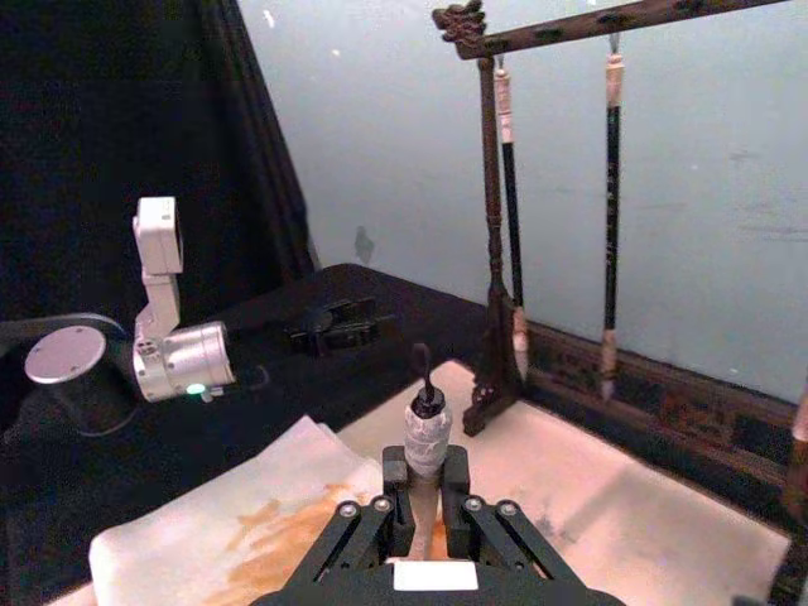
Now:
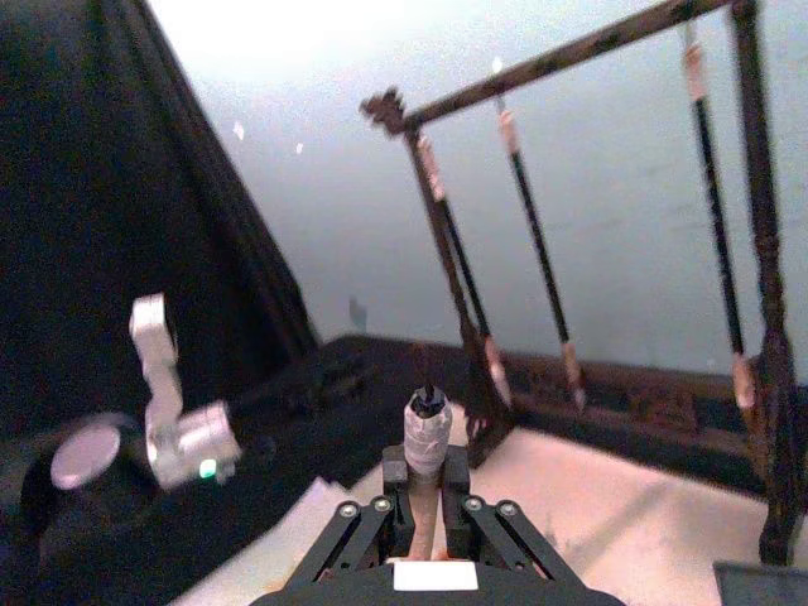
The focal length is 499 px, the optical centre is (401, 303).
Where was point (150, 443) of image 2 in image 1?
[138, 353]
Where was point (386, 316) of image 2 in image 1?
[395, 254]
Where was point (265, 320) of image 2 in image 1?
[265, 233]
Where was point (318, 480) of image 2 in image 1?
[306, 419]
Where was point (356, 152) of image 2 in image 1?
[400, 69]
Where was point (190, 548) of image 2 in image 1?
[163, 462]
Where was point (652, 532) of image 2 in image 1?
[656, 540]
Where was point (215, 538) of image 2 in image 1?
[191, 456]
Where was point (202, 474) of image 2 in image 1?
[189, 393]
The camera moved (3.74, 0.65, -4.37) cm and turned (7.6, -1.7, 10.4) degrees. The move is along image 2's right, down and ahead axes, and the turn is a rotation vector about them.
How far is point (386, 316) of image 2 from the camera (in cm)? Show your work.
In image 1: (395, 254)
Lens distortion: small
With the camera's turn undone = (395, 254) rotated by (-7.6, 1.7, -10.4) degrees = (407, 321)
Shift in x = 407 − 386 = 21 px
Pixels from centre = 407 − 401 = 6 px
Depth = (focal length × move right − pixels from centre × move ahead) ÷ shift = (499 × 3.74 − 6 × (-4.37)) ÷ 21 = (1866.26 − (-26.22)) ÷ 21 = 1892.48 ÷ 21 = 90.1 cm
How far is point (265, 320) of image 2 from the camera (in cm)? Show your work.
In image 1: (265, 233)
Lens distortion: small
With the camera's turn undone = (265, 233) rotated by (-7.6, 1.7, -10.4) degrees = (277, 323)
Shift in x = 277 − 265 = 12 px
Pixels from centre = 277 − 401 = -124 px
Depth = (focal length × move right − pixels from centre × move ahead) ÷ shift = (499 × 3.74 − (-124) × (-4.37)) ÷ 12 = (1866.26 − 541.88) ÷ 12 = 1324.38 ÷ 12 = 110.4 cm
